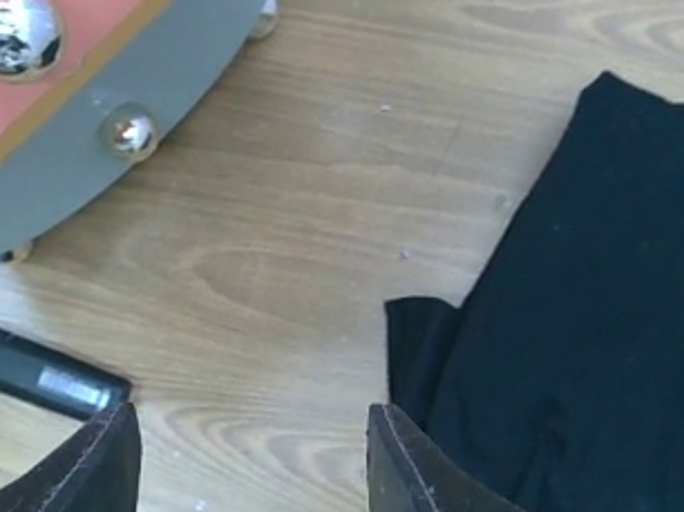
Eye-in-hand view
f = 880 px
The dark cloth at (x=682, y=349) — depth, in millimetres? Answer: Approximately 340mm.
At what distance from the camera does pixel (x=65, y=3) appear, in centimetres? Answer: That's 21cm.
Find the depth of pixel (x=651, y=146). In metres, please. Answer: Approximately 0.34m.
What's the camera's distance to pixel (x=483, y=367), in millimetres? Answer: Depth: 348mm.
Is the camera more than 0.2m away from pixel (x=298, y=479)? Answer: yes
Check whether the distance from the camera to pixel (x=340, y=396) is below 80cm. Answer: yes
